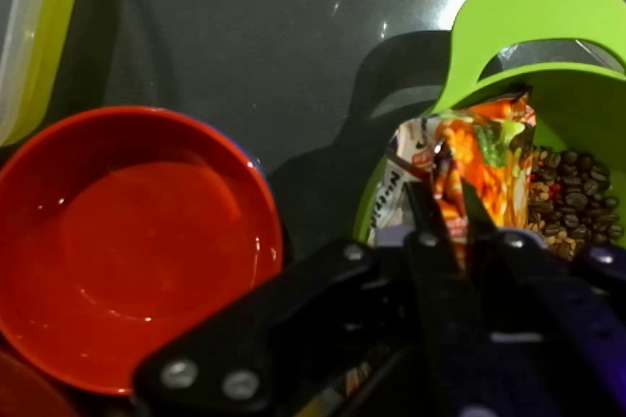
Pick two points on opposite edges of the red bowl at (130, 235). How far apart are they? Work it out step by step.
Physical size ≈ 13.5 cm
Opposite edges: (1, 331), (231, 142)
Size in pixels = sqrt((231 - 1)^2 + (331 - 142)^2) = 298 px
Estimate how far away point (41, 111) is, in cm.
27.3
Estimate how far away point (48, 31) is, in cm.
25.3
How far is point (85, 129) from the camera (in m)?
0.254
